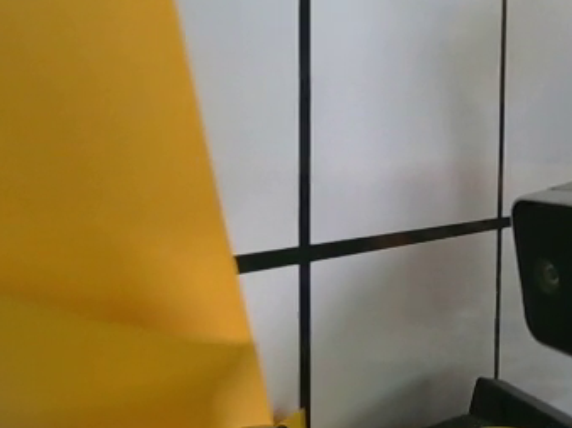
Query: I'm trying to figure out if the point at (189, 9) or the point at (422, 137) is closer to the camera. Which?
Result: the point at (189, 9)
Query: Give the depth of the point at (476, 285) relative to the camera. Use inches.
Result: about 8.5in
Query: quick check: the point at (36, 390) or the point at (542, 415) closer to cam?
Result: the point at (36, 390)
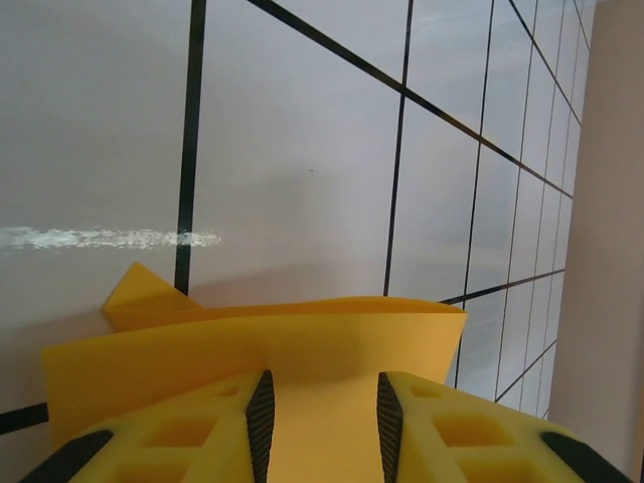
Query: I'm trying to figure out if the point at (566, 388) or the point at (313, 464) is closer to the camera. Which?
Result: the point at (313, 464)
Query: Give the depth of the point at (138, 136) relative to the camera. Use inches.
Result: about 3.4in
Query: quick check: the point at (422, 293) or the point at (229, 417) closer to cam?
Result: the point at (229, 417)
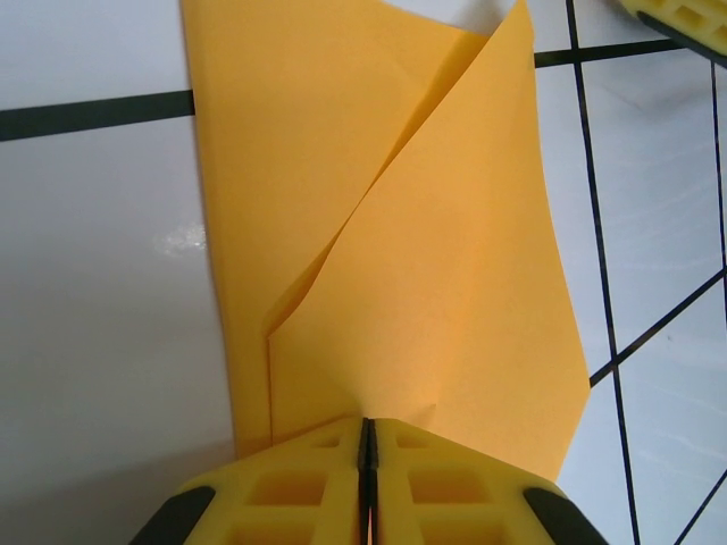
Query: Give the depth of the point at (244, 361) relative to the camera. Use inches.
Result: about 3.1in
Query: quick check: the point at (149, 217) or the point at (378, 42) closer to cam?
Result: the point at (149, 217)
